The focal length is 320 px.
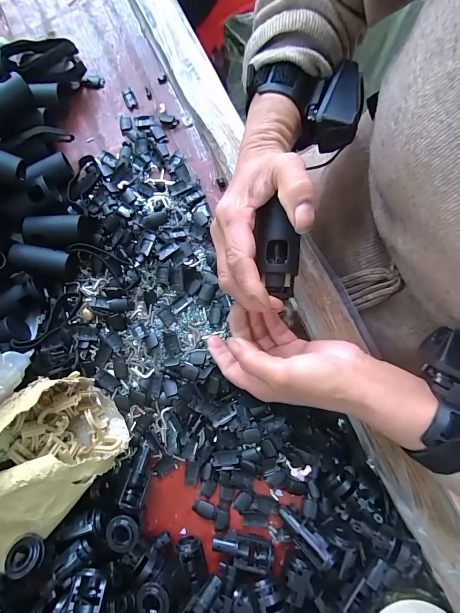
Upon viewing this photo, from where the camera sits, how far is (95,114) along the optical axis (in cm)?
39.0

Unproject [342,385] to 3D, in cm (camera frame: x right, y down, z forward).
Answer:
(7.3, 5.4, 22.0)

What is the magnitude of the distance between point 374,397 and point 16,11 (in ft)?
2.019

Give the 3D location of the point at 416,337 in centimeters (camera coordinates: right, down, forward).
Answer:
(17.4, 3.1, 32.2)

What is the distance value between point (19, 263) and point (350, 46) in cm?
36.2

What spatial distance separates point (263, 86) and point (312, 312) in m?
0.195

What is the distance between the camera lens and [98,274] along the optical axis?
340 millimetres

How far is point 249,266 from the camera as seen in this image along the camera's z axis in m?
0.214

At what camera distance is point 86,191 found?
351 millimetres

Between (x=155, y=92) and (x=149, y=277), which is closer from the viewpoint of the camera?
(x=149, y=277)

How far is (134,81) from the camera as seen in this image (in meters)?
0.399

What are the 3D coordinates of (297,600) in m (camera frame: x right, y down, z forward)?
(0.055, 0.246, 0.259)

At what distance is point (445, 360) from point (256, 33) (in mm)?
289

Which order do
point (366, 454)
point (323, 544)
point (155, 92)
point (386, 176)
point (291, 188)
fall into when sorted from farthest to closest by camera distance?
point (155, 92) → point (366, 454) → point (323, 544) → point (386, 176) → point (291, 188)

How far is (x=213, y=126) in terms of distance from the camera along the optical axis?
37.0cm

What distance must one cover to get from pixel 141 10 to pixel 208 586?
608mm

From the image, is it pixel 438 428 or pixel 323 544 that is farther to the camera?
pixel 323 544

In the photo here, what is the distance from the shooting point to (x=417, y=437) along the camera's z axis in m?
0.220

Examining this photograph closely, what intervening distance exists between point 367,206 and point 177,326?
217mm

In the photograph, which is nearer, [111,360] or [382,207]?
[382,207]

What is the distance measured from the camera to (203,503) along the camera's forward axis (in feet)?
0.967

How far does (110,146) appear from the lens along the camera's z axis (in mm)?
379

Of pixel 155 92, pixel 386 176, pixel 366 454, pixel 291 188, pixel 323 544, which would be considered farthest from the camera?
pixel 155 92
